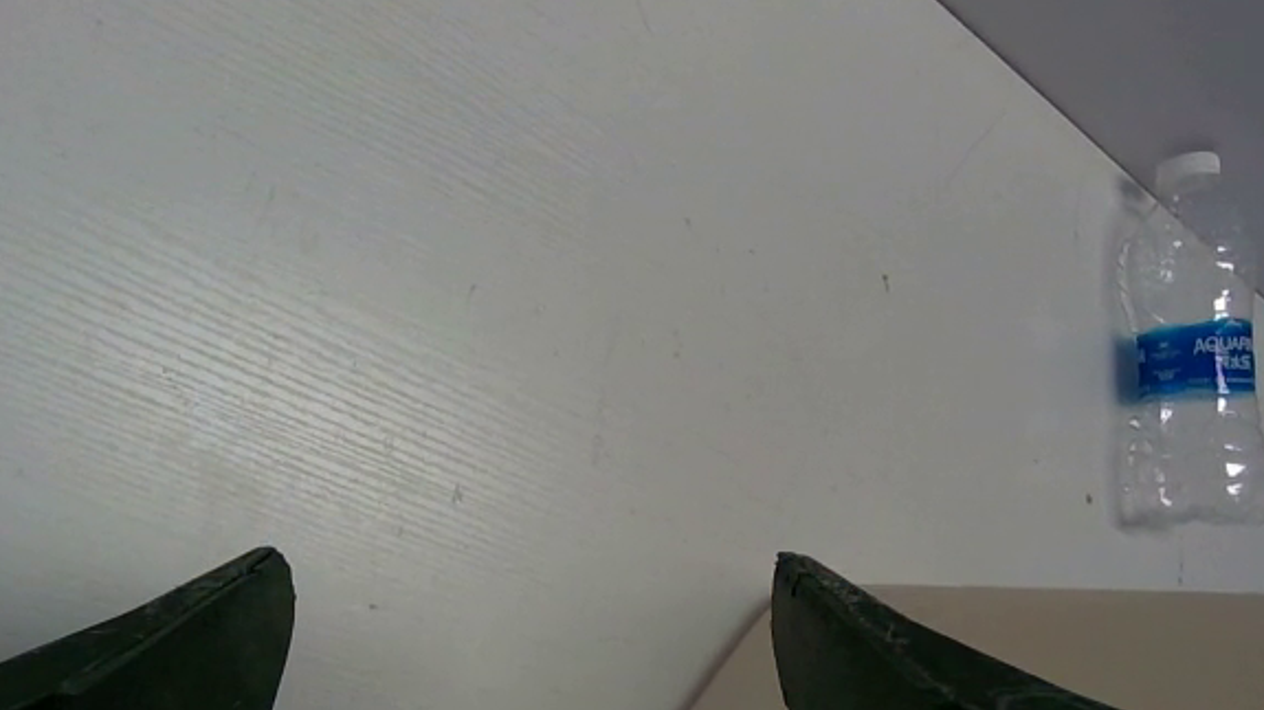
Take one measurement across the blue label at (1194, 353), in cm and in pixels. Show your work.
Real span ≈ 4.1 cm
Edges: (1194, 325), (1196, 395)
Span in pixels = √((1196 - 1194)² + (395 - 325)²) = 70 px
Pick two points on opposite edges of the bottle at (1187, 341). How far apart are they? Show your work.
Real span ≈ 22.5 cm
Edges: (1179, 157), (1195, 520)
Span in pixels = √((1195 - 1179)² + (520 - 157)²) = 363 px
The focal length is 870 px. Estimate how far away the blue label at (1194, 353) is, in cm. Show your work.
Depth = focal length · real span / span in pixels = 870 · 4.1 / 70 = 51.0 cm
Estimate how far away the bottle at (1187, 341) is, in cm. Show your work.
Depth = focal length · real span / span in pixels = 870 · 22.5 / 363 = 53.9 cm
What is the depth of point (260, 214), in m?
0.30
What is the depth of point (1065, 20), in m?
0.46
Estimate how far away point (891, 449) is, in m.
0.44
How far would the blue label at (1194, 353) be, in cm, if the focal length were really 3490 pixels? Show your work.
Depth = focal length · real span / span in pixels = 3490 · 4.1 / 70 = 204.4 cm
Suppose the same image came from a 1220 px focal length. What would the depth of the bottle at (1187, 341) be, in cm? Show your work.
Depth = focal length · real span / span in pixels = 1220 · 22.5 / 363 = 75.6 cm
